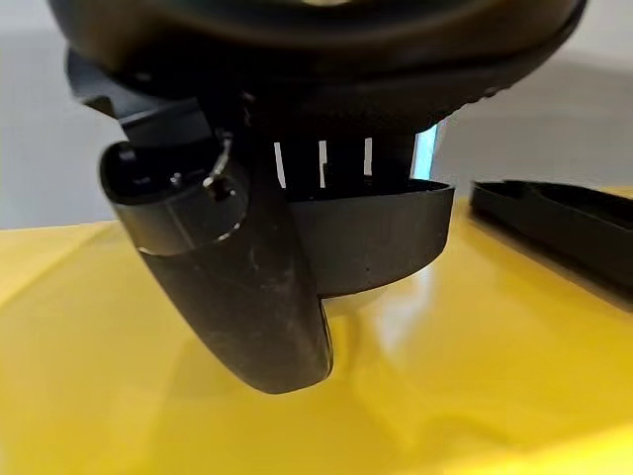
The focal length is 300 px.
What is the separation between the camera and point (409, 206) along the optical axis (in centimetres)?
8.5

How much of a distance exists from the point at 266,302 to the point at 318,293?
2.1 centimetres

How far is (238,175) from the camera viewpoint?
6.1 centimetres

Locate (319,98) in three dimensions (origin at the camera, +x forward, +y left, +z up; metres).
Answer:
(0.061, -0.001, 0.030)

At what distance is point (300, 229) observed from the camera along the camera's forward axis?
0.082m

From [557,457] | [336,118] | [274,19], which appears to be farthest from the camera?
[557,457]

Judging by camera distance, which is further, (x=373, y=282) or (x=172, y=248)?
(x=373, y=282)

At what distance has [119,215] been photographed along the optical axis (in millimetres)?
62

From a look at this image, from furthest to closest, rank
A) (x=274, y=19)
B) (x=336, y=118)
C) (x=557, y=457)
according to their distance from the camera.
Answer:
(x=557, y=457) > (x=336, y=118) > (x=274, y=19)

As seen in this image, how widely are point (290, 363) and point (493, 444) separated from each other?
0.356 feet

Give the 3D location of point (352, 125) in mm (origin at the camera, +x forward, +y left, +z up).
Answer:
(73, -9, 30)

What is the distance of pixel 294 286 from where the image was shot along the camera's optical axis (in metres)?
0.076

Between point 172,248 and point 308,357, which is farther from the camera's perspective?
point 308,357

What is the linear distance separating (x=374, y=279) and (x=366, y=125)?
1.69 inches

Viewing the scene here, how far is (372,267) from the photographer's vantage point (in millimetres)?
88

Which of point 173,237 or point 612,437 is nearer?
point 173,237

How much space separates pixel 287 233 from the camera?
7.4cm

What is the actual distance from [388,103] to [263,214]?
36mm

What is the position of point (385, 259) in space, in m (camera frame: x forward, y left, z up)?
(0.088, -0.021, -0.004)

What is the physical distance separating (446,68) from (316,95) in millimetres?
24

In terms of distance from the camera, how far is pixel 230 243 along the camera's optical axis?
0.205ft

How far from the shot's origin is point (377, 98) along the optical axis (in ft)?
0.201

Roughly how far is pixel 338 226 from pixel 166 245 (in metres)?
0.044
